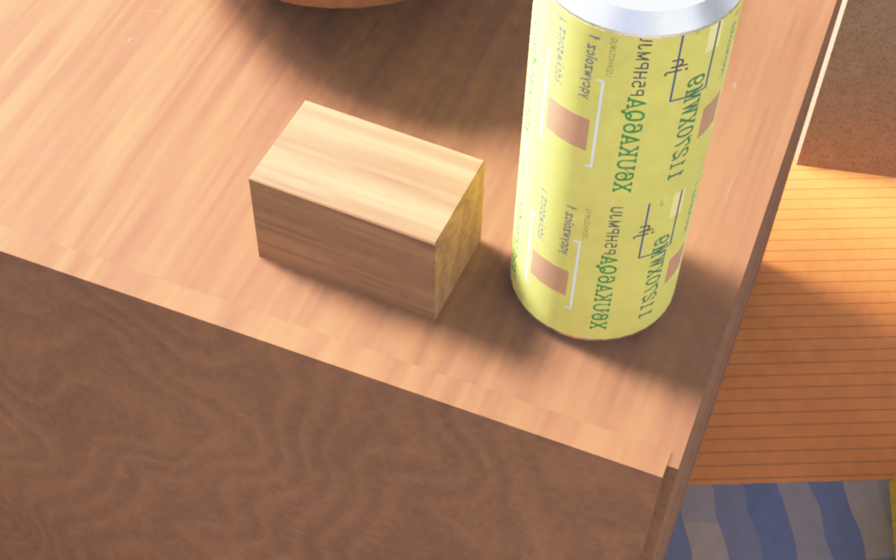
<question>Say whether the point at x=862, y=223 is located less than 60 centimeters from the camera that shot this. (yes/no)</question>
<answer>No</answer>
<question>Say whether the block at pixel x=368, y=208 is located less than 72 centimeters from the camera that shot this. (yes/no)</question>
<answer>Yes</answer>
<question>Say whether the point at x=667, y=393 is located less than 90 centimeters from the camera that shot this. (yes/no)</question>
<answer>Yes</answer>
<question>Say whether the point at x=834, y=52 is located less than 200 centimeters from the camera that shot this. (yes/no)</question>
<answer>Yes</answer>
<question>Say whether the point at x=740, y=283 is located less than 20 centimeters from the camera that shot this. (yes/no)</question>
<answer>No</answer>
